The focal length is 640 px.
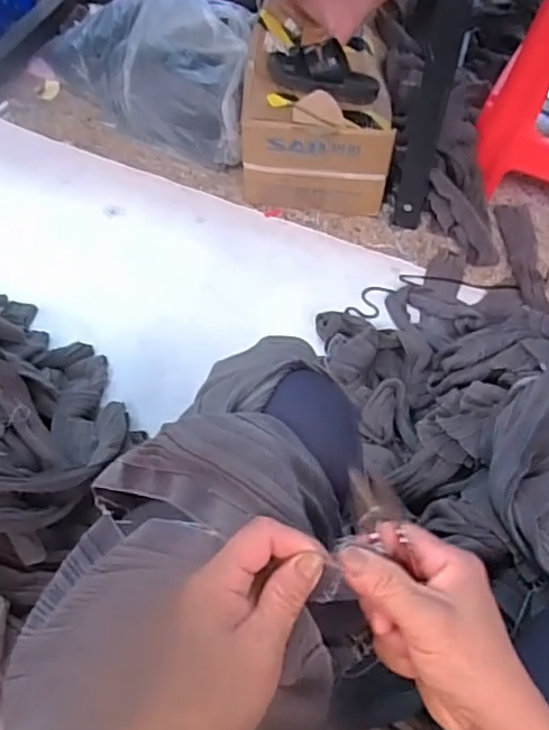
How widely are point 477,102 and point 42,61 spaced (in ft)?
3.330

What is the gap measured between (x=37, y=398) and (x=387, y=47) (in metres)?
1.114

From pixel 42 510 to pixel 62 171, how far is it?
2.645ft

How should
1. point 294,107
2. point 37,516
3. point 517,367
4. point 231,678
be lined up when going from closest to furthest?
point 231,678 < point 37,516 < point 517,367 < point 294,107

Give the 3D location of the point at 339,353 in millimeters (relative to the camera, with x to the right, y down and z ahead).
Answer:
(105, -18, 1039)

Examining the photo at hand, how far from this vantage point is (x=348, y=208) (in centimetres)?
130.3

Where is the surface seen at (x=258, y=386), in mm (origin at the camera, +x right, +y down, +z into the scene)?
(-12, 16, 497)

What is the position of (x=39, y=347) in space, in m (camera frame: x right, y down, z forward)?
(-0.397, -0.030, 1.085)

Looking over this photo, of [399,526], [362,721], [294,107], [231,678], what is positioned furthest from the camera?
[294,107]

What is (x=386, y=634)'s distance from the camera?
37.3 centimetres

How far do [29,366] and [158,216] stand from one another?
45.9 cm

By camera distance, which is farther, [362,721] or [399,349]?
[399,349]

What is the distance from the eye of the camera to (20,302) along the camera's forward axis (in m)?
1.157

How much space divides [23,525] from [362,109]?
96.3cm

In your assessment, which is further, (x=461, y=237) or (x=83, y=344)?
(x=461, y=237)

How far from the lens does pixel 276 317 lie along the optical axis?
116.2 centimetres

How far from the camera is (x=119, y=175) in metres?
1.362

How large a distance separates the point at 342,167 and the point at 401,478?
25.46 inches

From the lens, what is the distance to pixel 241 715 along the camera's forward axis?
0.316m

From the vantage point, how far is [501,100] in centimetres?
126.7

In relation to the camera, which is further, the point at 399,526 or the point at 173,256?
the point at 173,256

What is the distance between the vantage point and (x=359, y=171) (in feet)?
4.078

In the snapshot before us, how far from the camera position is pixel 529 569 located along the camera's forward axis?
726 millimetres
